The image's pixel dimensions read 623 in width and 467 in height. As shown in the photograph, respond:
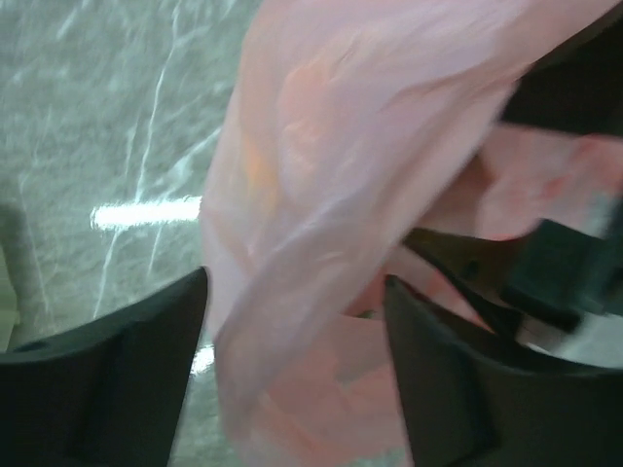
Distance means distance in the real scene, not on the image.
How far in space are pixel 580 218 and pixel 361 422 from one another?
0.234 metres

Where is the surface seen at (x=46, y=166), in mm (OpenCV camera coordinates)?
(-188, -49, 268)

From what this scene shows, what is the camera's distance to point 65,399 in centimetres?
6.5

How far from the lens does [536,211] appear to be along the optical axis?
0.978 feet

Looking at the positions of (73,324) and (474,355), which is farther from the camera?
(73,324)

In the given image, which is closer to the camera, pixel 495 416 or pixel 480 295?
pixel 495 416

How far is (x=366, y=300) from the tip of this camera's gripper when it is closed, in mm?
142

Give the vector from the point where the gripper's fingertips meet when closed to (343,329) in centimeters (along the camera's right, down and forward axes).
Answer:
(3.0, 5.0, 12.7)

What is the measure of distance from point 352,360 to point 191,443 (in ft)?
0.424

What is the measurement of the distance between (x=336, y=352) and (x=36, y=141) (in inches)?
10.27

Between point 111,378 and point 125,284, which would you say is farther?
point 125,284

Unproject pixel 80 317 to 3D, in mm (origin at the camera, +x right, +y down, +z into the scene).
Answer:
(-162, 57, 265)

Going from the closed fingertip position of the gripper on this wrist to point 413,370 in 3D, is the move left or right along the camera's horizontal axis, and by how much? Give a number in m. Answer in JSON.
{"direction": "right", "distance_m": 0.036}

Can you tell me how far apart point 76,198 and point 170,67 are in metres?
0.117

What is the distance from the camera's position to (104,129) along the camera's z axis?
0.895 ft

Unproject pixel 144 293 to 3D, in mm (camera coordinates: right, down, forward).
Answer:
(-118, 41, 270)

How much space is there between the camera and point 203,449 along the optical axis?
0.269 meters

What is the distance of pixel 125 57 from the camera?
0.277 m

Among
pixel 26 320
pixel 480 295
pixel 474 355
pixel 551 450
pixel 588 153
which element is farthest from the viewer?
pixel 588 153

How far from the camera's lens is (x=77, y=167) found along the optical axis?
0.886 feet

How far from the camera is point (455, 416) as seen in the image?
0.077 meters

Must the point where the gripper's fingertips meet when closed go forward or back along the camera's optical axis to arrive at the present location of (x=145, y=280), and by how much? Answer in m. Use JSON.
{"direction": "forward", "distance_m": 0.121}

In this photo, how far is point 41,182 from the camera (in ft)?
0.876

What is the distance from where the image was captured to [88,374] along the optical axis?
7.1cm

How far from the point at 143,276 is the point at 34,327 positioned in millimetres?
81

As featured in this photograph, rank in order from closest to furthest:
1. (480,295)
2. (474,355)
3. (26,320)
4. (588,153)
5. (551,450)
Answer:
(551,450), (474,355), (480,295), (26,320), (588,153)

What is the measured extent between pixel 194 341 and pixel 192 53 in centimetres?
23.2
